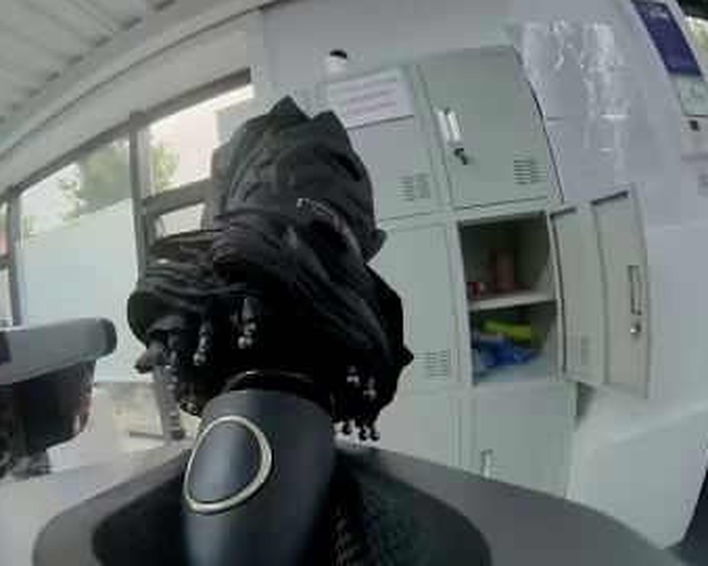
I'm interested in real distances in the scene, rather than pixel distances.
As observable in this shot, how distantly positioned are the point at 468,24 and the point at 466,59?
0.731 m

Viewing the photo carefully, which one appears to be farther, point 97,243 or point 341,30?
point 97,243

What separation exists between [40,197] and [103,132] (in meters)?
0.930

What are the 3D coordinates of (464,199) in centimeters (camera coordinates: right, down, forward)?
(28.9, -21.2, 81.0)

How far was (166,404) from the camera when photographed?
161.9 cm

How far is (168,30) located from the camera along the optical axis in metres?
1.200

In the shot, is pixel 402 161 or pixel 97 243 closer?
pixel 402 161

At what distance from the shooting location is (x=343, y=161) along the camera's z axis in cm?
12.8

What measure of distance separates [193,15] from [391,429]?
2023mm

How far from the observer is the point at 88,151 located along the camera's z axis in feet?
5.548

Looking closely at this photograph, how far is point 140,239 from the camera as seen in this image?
1.609m

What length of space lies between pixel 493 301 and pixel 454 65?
0.657 meters

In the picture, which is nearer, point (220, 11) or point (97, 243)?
point (220, 11)

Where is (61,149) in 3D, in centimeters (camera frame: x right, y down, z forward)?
(-215.5, -105.3, 163.0)

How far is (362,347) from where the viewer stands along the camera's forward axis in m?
0.104

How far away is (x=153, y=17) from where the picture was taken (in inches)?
47.40

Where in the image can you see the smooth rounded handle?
(249, 521)

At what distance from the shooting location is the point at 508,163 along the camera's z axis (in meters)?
0.797
